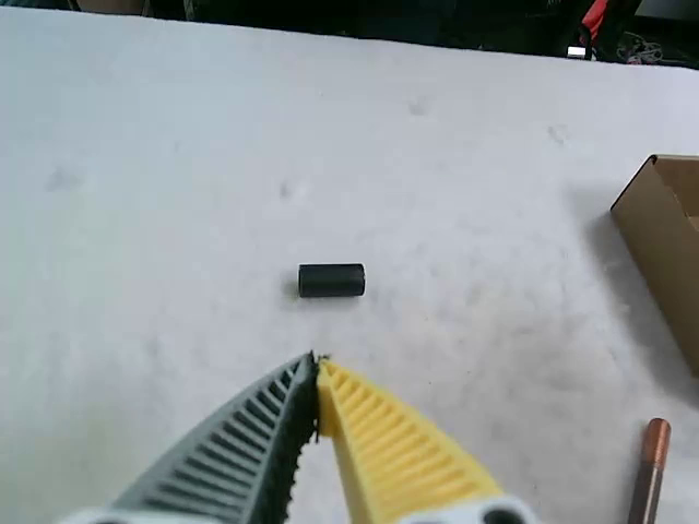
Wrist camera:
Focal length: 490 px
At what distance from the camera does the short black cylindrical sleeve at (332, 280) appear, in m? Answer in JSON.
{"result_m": 0.268}

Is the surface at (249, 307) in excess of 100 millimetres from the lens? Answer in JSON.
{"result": true}

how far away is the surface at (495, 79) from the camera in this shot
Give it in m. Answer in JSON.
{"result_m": 0.439}

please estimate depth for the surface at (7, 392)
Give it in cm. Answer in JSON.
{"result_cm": 23.2}

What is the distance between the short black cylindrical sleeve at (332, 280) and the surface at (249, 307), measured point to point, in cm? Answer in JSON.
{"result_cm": 4.8}

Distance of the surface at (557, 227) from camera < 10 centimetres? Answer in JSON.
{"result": false}

